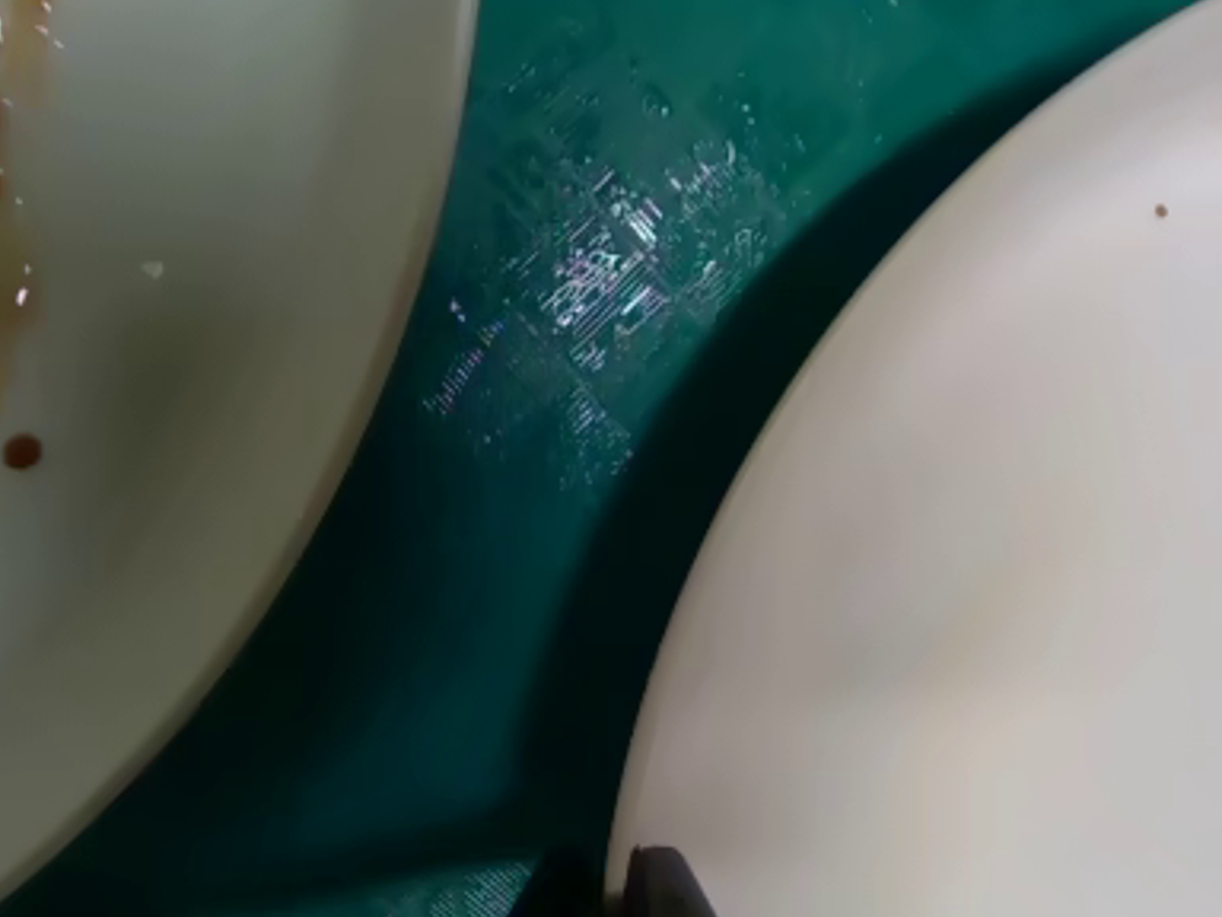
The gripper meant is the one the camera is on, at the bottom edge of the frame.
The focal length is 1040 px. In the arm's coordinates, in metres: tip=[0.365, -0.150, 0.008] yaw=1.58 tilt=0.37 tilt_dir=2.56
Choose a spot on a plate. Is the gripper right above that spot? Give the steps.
Plate: pixel (1128, 756)
Where the gripper would land: (577, 840)
Gap right in the picture ~ 0.061 m
Gap up in the picture ~ 0.007 m
Picture right, in the arm's axes = (cos(yaw), sin(yaw)) = (cos(1.58), sin(1.58)) = (-0.009, 1.000)
Picture up, in the arm's axes = (-sin(yaw), cos(yaw)) = (-1.000, -0.009)
Move = gap right * picture right + gap up * picture up = 0.061 * (-0.009, 1.000) + 0.007 * (-1.000, -0.009) = (-0.008, 0.061) m
Target = tip + move = (0.365, -0.150) + (-0.008, 0.061) = (0.357, -0.089) m
Distance to move = sqrt((-0.008)**2 + 0.061**2) = 0.062 m
Lined up (within 0.02 m)? 0.062 >= 0.02, so no
